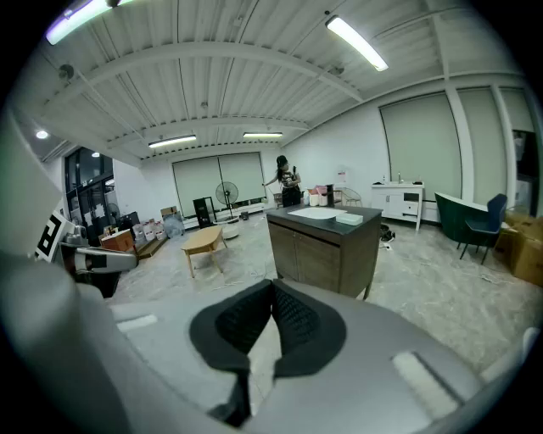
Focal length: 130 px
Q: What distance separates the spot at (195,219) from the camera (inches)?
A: Depth: 170 in.
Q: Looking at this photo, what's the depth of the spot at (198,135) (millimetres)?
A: The spot at (198,135) sits about 3111 mm away.
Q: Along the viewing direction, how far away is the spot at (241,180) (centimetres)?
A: Around 500 cm.
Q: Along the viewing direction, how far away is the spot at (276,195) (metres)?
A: Depth: 5.50 m.
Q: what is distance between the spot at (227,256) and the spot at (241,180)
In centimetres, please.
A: My estimate is 363 cm.
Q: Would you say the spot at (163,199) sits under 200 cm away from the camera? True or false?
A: False.
